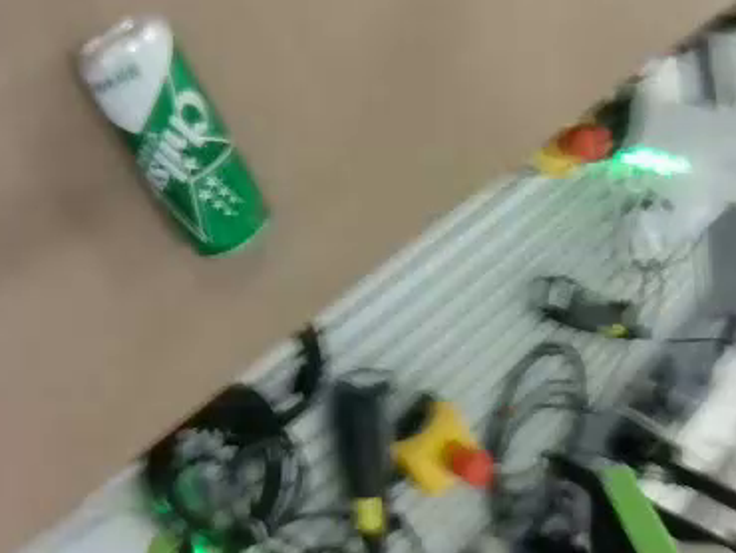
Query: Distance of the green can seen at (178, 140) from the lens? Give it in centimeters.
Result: 37.1
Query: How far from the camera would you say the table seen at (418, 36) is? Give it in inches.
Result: 20.7
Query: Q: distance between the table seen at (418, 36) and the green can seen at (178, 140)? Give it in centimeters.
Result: 23.6
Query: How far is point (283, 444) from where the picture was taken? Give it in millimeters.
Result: 669
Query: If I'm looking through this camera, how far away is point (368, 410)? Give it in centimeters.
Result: 70.9
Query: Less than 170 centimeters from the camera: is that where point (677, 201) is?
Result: Yes.
